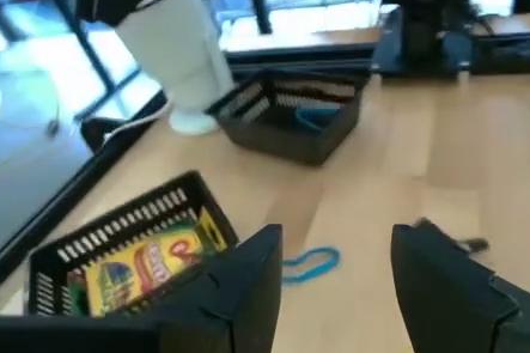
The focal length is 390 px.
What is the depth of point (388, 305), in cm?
27.9
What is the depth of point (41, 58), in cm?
355.0
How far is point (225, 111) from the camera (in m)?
0.457
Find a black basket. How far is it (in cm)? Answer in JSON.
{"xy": [257, 110], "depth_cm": 49.6}
